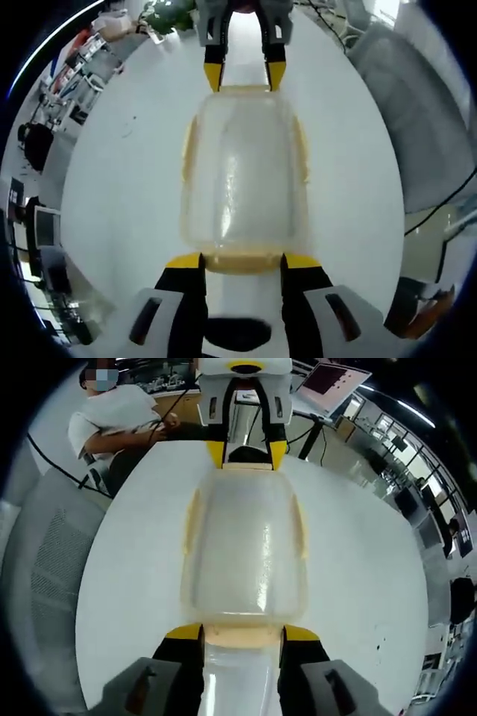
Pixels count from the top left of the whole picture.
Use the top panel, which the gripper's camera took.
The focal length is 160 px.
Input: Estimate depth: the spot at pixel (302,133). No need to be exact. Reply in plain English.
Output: From the lens, the spot at pixel (302,133) is about 9 in away.
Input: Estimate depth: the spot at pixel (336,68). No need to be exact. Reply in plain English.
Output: From the lens, the spot at pixel (336,68) is about 10 in away.
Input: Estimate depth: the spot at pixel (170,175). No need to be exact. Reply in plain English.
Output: From the lens, the spot at pixel (170,175) is about 10 in away.
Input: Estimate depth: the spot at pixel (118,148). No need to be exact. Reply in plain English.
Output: From the lens, the spot at pixel (118,148) is about 12 in away.
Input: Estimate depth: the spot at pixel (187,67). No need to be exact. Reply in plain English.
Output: From the lens, the spot at pixel (187,67) is about 14 in away.
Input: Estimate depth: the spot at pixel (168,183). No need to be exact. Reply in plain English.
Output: From the lens, the spot at pixel (168,183) is about 10 in away.
